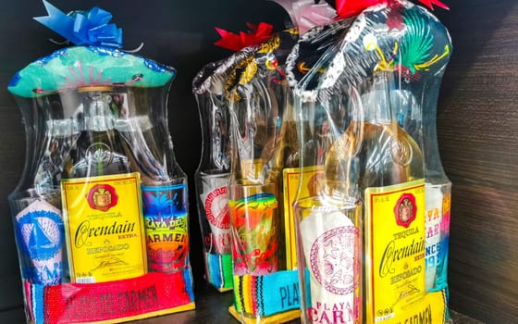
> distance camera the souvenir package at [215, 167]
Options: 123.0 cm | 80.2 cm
80.2 cm
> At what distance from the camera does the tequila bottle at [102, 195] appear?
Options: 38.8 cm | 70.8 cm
70.8 cm
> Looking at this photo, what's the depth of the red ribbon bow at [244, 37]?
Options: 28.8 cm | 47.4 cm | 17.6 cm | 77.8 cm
77.8 cm
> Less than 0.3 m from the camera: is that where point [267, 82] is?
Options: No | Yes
No
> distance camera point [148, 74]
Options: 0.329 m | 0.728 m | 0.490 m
0.728 m
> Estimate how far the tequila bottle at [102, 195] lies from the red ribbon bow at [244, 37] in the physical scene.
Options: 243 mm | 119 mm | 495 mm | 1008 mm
243 mm
